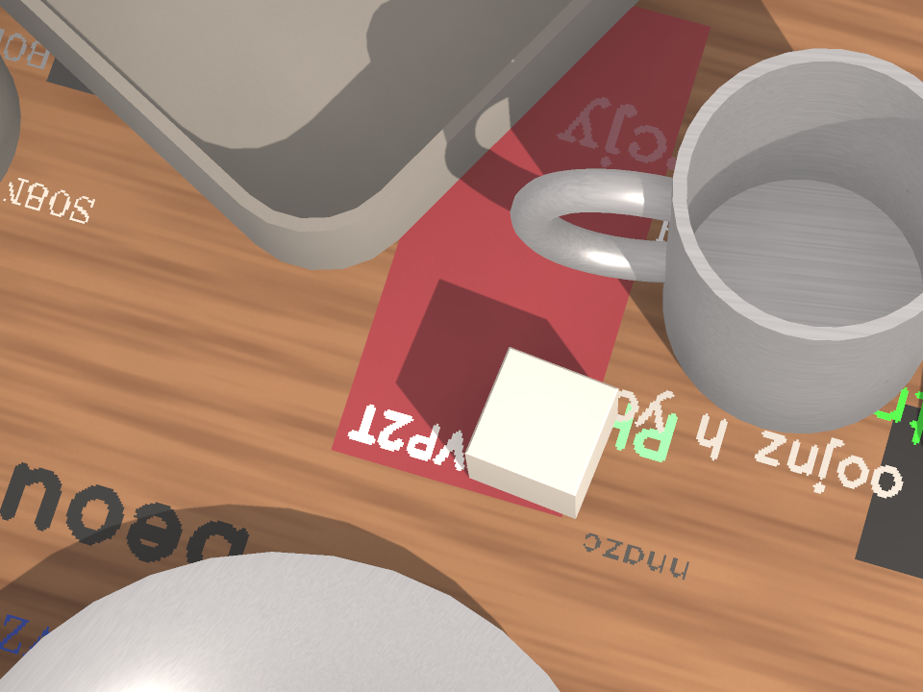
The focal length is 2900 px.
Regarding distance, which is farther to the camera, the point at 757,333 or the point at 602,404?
the point at 602,404

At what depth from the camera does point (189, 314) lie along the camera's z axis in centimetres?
71.8

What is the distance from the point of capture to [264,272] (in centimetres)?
72.0

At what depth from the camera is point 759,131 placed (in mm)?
674

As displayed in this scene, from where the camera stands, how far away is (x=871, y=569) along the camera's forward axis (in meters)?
0.694

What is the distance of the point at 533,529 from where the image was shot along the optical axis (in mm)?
700

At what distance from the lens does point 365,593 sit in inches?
26.81

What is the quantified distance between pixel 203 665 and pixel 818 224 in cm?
18.4

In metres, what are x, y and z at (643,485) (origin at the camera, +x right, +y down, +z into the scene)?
(0.044, 0.034, 0.702)

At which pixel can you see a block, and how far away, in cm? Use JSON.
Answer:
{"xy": [542, 432], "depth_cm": 67.8}

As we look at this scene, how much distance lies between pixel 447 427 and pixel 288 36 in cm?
10.9

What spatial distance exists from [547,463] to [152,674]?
4.16 inches

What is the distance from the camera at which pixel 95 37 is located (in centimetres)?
73.5

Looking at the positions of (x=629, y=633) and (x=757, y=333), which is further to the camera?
(x=629, y=633)

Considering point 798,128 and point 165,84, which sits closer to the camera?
point 798,128

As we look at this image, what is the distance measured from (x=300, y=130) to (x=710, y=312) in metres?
0.136

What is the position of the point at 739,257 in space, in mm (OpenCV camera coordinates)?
(68, -22, 711)

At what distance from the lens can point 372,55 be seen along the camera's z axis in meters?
0.730
